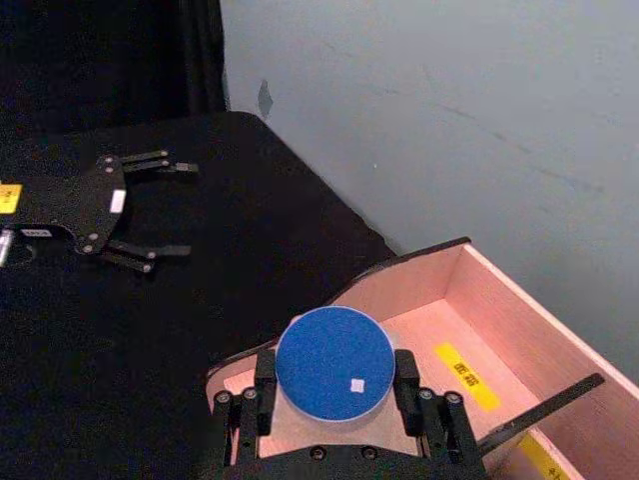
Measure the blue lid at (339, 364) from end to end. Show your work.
Real size: about 4.6 cm
Endpoints: (276, 364), (393, 364)
Size in pixels = 393 - 276 = 117 px
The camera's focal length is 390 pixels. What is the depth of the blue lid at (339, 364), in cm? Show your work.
Depth = focal length * real size / size in pixels = 390 * 4.6 / 117 = 15.3 cm
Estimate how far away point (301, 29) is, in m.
0.534
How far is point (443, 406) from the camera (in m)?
0.136
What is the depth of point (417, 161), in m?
0.402
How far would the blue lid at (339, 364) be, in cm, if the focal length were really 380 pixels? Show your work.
Depth = focal length * real size / size in pixels = 380 * 4.6 / 117 = 14.9 cm
